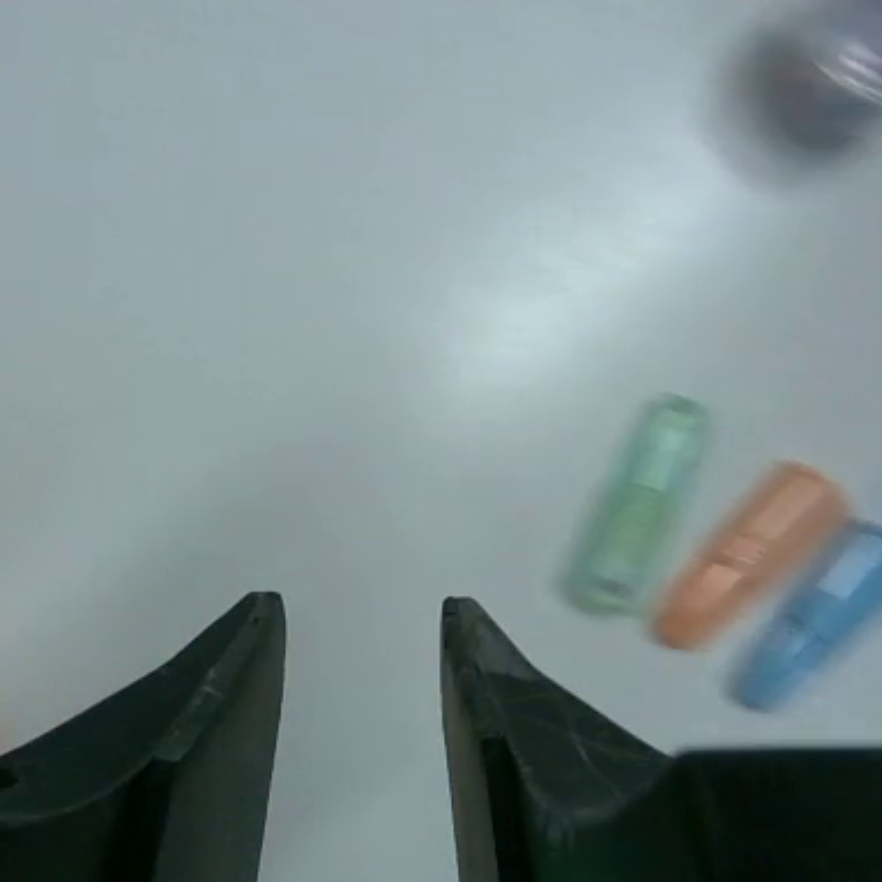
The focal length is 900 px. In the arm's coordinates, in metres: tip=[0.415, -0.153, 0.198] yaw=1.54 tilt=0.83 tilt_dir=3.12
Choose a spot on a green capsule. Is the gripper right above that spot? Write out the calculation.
Green capsule: pixel (613, 572)
Where the gripper would land: (385, 529)
Gap right in the image ≈ 0.088 m
Gap up in the image ≈ -0.017 m
Image right, in the arm's axes = (cos(yaw), sin(yaw)) = (cos(1.54), sin(1.54)) = (0.031, 1.000)
Image up, in the arm's axes = (-sin(yaw), cos(yaw)) = (-1.000, 0.031)
Move = gap right * image right + gap up * image up = 0.088 * (0.031, 1.000) + (-0.017) * (-1.000, 0.031) = (0.020, 0.087) m
Target = tip + move = (0.415, -0.153) + (0.020, 0.087) = (0.435, -0.066) m
Distance to move = sqrt(0.020^2 + 0.087^2) = 0.089 m
Lined up (within 0.02 m)? 0.089 >= 0.02, so no
